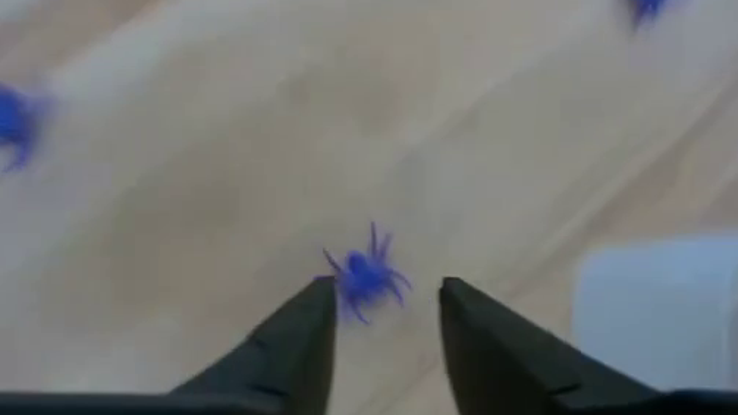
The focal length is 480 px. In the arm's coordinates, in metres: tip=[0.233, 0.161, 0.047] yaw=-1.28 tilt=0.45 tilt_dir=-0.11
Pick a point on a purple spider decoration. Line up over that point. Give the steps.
Purple spider decoration: pixel (2, 120)
Spot straight below the gripper: (349, 284)
Gap right in the picture: about -0.108 m
Gap up in the picture: about 0.052 m
Picture right, in the arm's axes = (cos(yaw), sin(yaw)) = (cos(-1.28), sin(-1.28)) = (0.287, -0.958)
Picture up, in the arm's axes = (-sin(yaw), cos(yaw)) = (0.958, 0.287)
Move = gap right * picture right + gap up * picture up = -0.108 * (0.287, -0.958) + 0.052 * (0.958, 0.287) = (0.019, 0.118) m
Goal = tip + move = (0.233, 0.161) + (0.019, 0.118) = (0.252, 0.279) m
Length of the move = sqrt(0.019^2 + 0.118^2) = 0.120 m
Lined up before the move (within 0.02 m)? 0.120 >= 0.02, so no
